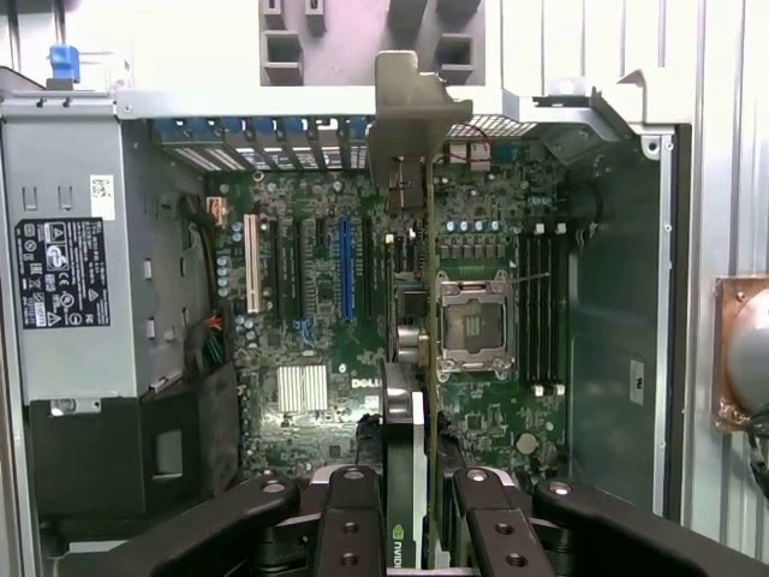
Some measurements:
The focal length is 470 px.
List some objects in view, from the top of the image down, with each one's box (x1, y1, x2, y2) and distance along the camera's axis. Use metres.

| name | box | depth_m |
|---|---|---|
| blue plastic part | [49, 44, 81, 83] | 0.271 |
| blue plastic part | [284, 117, 304, 136] | 0.303 |
| blue plastic part | [252, 117, 274, 136] | 0.300 |
| blue plastic part | [348, 117, 369, 141] | 0.306 |
| blue plastic part | [221, 117, 243, 133] | 0.299 |
| blue plastic part | [186, 118, 215, 137] | 0.305 |
| blue plastic part | [153, 119, 179, 138] | 0.302 |
| green motherboard | [208, 143, 567, 477] | 0.429 |
| blue plastic part | [338, 216, 354, 322] | 0.427 |

